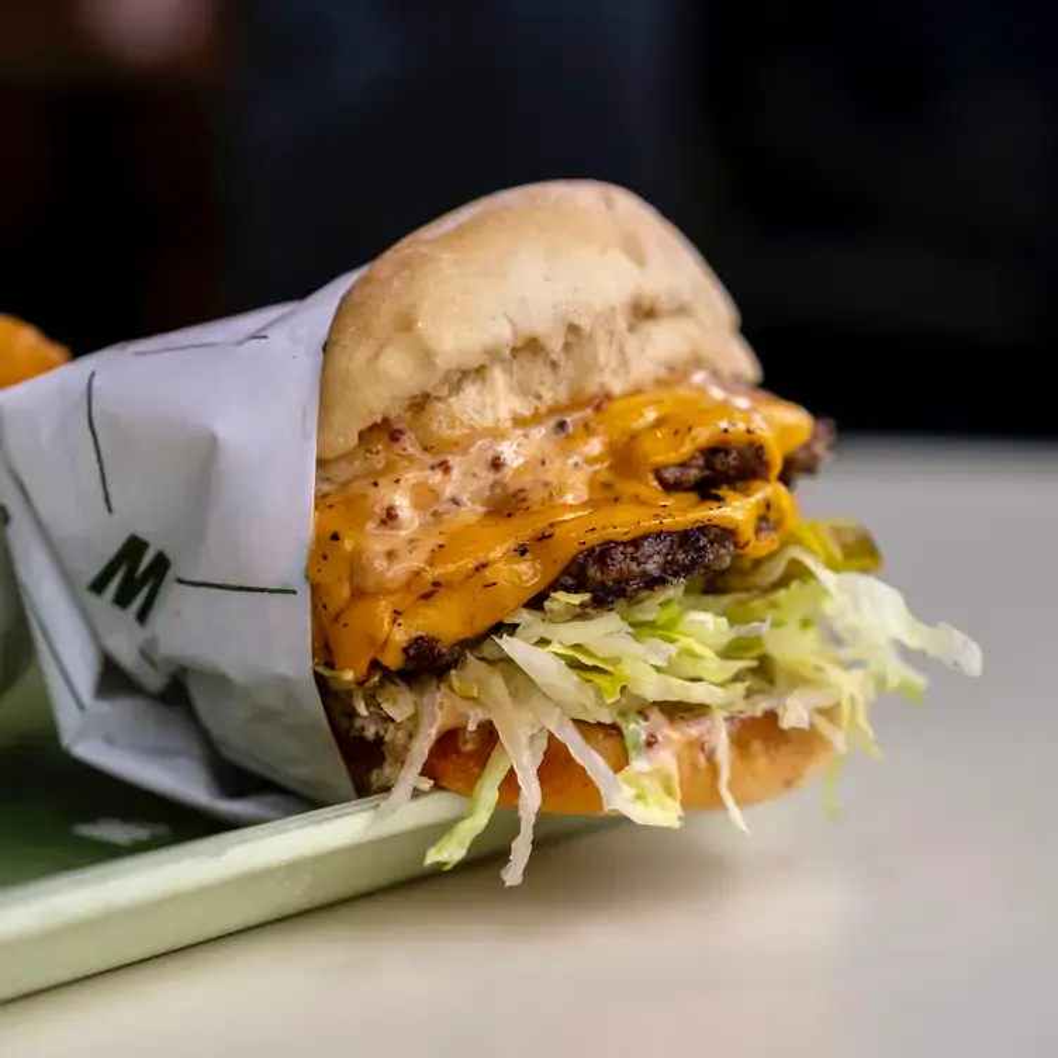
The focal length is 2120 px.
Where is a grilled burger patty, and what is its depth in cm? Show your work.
Location: (656, 550)
Endpoints: (411, 673), (833, 436)
Apparent size = √((833 - 411)² + (673 - 436)²) = 484 px
Physical size ≈ 7.9 cm
Distance = focal length × physical size / apparent size = 2120 × 7.9 / 484 = 34.6 cm
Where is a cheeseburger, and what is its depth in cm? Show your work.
Location: (578, 531)
Endpoints: (415, 232), (742, 823)
Apparent size = √((742 - 415)² + (823 - 232)²) = 675 px
Physical size ≈ 11.2 cm
Distance = focal length × physical size / apparent size = 2120 × 11.2 / 675 = 35.2 cm
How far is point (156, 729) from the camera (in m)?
0.37
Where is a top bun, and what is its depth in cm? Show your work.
Location: (525, 315)
Endpoints: (327, 358), (711, 273)
Apparent size = √((711 - 327)² + (358 - 273)²) = 393 px
Physical size ≈ 6.7 cm
Distance = focal length × physical size / apparent size = 2120 × 6.7 / 393 = 36.1 cm
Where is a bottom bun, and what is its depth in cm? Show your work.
Location: (699, 784)
Endpoints: (424, 770), (832, 753)
Apparent size = √((832 - 424)² + (770 - 753)²) = 408 px
Physical size ≈ 6.7 cm
Distance = focal length × physical size / apparent size = 2120 × 6.7 / 408 = 34.8 cm
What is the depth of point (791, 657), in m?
0.37
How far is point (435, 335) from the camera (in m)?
0.34
